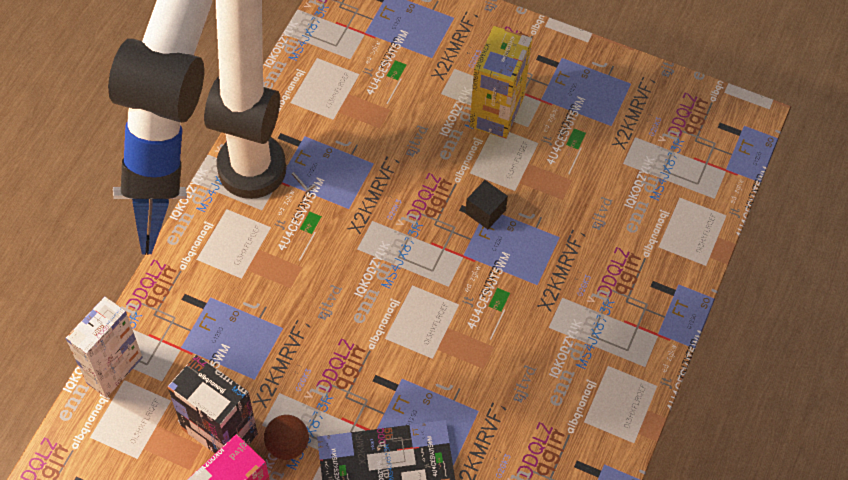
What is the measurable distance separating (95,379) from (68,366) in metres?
0.976

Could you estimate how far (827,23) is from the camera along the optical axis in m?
3.607

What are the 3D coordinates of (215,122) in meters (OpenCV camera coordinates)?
(-0.320, -0.180, 2.265)

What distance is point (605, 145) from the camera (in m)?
2.484

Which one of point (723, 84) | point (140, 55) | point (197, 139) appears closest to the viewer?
point (140, 55)

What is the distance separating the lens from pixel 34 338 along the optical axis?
3.163m

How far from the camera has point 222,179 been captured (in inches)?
94.72

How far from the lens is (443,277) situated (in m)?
2.358

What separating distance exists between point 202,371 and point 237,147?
408 millimetres

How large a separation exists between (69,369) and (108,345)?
1030mm

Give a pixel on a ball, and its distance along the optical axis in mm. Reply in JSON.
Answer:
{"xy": [286, 437], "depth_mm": 2154}

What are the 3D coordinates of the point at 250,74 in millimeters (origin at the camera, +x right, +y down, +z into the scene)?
(-257, -246, 2188)

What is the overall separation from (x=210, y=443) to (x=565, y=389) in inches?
21.46

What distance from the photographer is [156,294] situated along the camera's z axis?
233.4 centimetres

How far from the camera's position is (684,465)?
10.010ft

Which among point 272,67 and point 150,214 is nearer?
point 150,214

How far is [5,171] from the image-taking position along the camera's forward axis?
3.362 meters

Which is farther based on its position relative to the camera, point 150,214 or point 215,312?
point 215,312
